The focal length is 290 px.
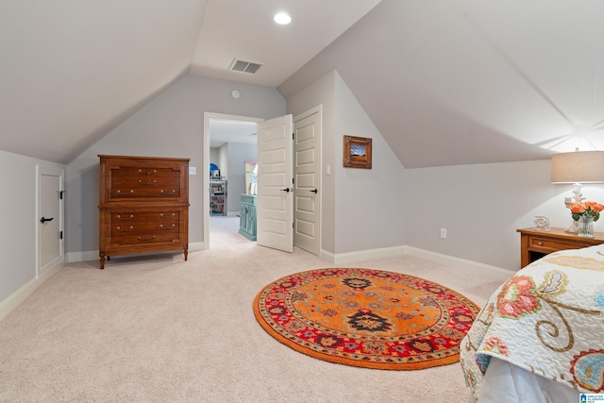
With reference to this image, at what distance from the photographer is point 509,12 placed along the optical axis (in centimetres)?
202

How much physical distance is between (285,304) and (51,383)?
4.73 feet

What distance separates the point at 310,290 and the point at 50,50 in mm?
2385

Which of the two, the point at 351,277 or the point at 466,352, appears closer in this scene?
the point at 466,352

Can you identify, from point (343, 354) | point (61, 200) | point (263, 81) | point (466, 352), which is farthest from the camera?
point (263, 81)

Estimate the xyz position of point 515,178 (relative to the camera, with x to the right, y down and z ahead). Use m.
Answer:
(2.19, -0.23, 3.00)

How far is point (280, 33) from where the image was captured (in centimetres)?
305

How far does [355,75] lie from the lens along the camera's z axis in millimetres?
3502

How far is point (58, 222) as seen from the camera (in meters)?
3.28

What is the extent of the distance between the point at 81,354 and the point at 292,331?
1.20 m

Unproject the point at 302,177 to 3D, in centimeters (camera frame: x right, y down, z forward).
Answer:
(1, -36, 443)

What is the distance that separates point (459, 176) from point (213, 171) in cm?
820

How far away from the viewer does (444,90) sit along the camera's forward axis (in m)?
2.88

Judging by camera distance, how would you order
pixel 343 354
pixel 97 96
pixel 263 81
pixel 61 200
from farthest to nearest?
pixel 263 81 → pixel 61 200 → pixel 97 96 → pixel 343 354

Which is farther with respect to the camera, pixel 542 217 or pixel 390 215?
pixel 390 215

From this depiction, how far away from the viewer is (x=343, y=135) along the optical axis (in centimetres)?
372

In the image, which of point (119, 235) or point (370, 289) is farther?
point (119, 235)

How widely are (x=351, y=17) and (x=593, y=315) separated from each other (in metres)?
2.83

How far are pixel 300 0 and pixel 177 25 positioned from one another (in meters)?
1.05

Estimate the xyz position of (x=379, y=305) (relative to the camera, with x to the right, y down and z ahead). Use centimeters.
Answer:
(63, 84, 236)

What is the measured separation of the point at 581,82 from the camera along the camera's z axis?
81.4 inches

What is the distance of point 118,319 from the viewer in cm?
208

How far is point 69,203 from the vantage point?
11.9 feet
